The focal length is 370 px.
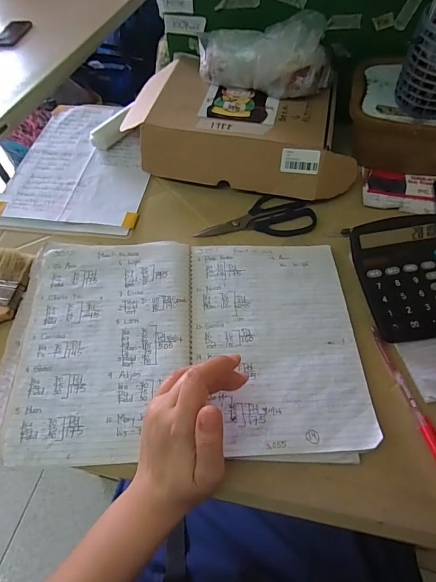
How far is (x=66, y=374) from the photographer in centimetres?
39.1

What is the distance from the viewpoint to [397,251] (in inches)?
17.50

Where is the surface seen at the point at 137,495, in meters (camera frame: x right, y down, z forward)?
(-0.067, 0.170, 0.311)

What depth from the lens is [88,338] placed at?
411 mm

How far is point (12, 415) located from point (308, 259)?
37.2cm

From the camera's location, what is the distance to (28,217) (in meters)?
0.539

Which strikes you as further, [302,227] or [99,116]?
[99,116]

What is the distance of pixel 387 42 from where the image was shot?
548mm

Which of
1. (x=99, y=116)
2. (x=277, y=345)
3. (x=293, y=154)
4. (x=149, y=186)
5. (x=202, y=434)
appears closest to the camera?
(x=202, y=434)

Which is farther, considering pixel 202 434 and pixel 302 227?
pixel 302 227

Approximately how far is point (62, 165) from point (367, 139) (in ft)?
1.529

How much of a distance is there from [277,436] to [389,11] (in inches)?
22.81

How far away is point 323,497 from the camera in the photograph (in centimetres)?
33.9

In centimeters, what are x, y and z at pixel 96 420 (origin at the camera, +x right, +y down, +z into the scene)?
(-11.9, 12.7, 36.6)

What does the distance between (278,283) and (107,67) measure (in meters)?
1.671

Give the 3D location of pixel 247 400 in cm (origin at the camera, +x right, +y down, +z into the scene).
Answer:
(3.0, 11.1, 37.7)

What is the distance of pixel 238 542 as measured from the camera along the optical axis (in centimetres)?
48.4

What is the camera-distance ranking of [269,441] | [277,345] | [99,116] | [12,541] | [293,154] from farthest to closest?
[12,541] > [99,116] > [293,154] > [277,345] > [269,441]

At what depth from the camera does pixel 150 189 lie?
559 mm

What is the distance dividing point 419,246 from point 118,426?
1.290 feet

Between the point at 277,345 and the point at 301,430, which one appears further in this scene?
the point at 277,345

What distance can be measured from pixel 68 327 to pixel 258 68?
42.9 cm

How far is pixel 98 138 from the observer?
0.598m
